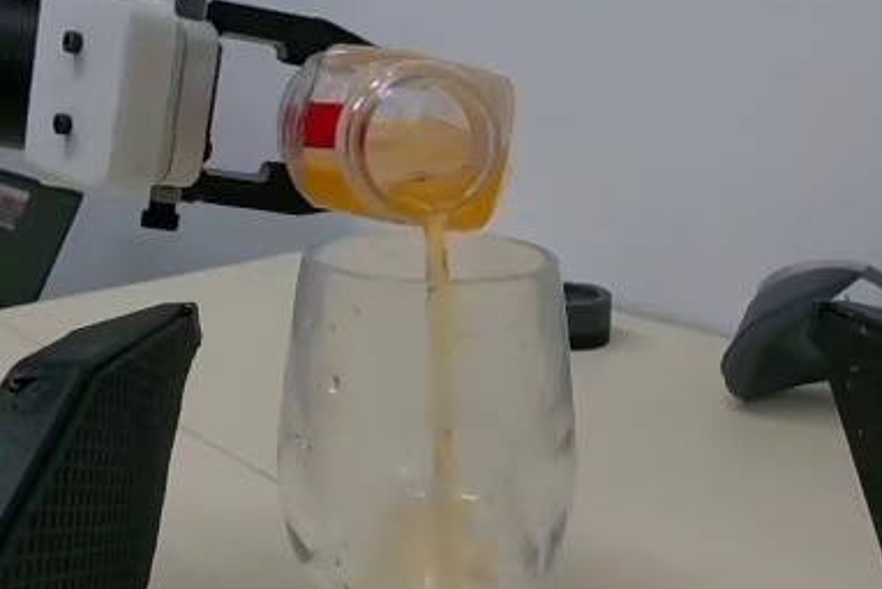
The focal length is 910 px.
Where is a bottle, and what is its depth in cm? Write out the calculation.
Position in the image: (395, 135)
Edge pixels: (279, 116), (507, 154)
Span in the image = sqrt((507 - 279)^2 + (154 - 116)^2) = 231 px
Physical span: about 6.0 cm
Distance from the camera = focal length * physical span / span in the image = 910 * 6.0 / 231 = 23.6 cm
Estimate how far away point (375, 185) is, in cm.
21.9
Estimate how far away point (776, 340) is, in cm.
51.7
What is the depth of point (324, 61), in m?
0.228
